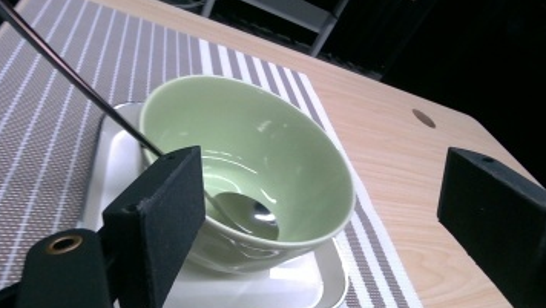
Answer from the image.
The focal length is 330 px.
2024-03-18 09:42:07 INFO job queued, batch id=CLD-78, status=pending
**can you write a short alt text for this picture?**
a green bowl with a metal spoon in it sits on a white tray between two black gripper fingers.

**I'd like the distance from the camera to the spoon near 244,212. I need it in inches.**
~7.8 in

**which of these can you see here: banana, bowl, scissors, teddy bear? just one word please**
bowl

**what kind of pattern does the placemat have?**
it has grey and white stripes with a woven look.

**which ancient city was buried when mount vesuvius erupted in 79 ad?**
pompeii was buried by the eruption, along with nearby towns like herculaneum.

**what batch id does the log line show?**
the batch id in the log line is CLD-78.

